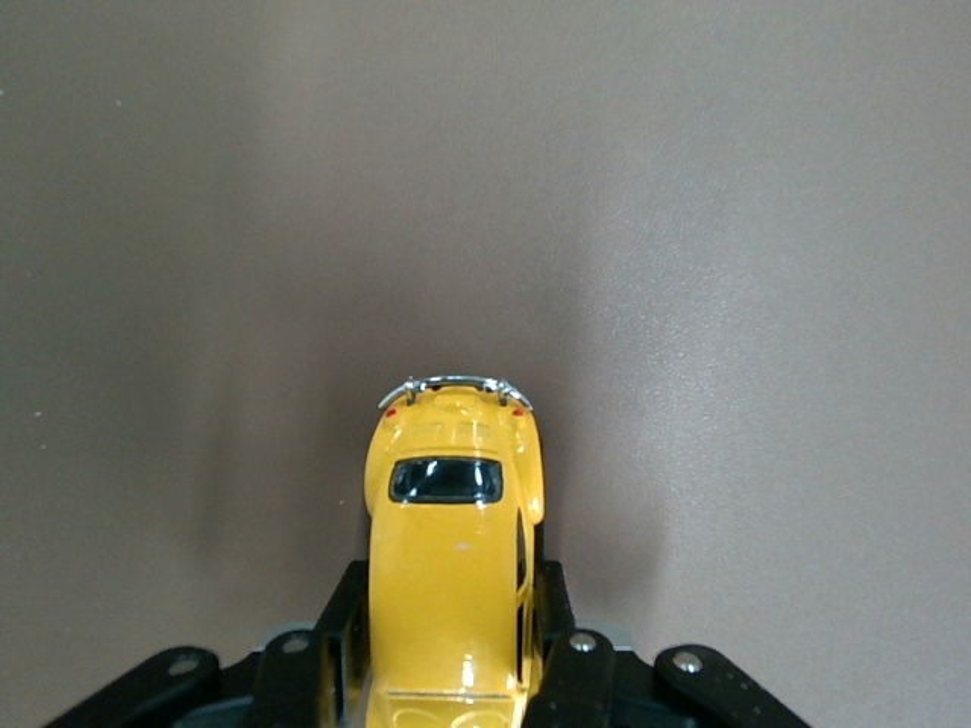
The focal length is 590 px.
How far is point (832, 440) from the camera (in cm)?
15.5
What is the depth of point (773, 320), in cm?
15.5
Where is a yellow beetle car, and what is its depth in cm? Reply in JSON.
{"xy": [452, 470], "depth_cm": 13.4}
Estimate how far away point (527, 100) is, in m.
0.159
